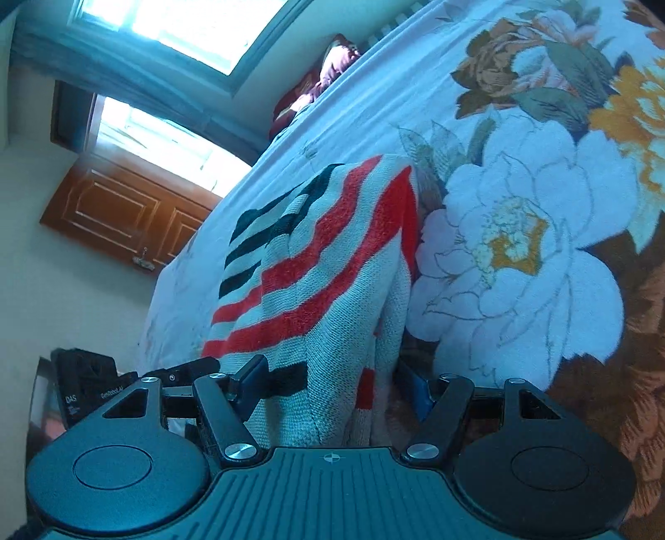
1. How far is the spot at (232, 503) from me, looking through this camera in cm?
4
2. Checking: how far is the spot at (69, 222) from the spot at (253, 523) in cm?
274
3. Can you tell how far the spot at (480, 272) is from the camera in cm?
14
4. Am I right that the spot at (78, 242) is closer to the camera than the spot at (214, 76), or not? Reply YES or NO.
NO.
5. How far back from the lens is the spot at (69, 222) in cm?
175
